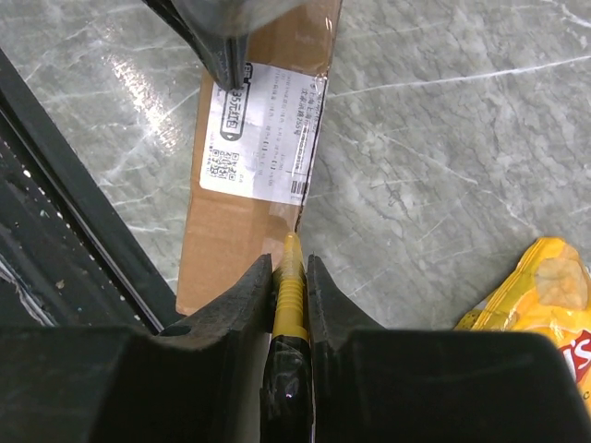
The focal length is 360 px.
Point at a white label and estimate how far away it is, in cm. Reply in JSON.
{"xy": [261, 137], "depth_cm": 20.8}
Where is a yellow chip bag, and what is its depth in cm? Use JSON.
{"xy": [542, 299], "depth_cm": 28.3}
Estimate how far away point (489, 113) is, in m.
0.289
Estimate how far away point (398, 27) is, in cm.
27.4
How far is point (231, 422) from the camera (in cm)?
7.0
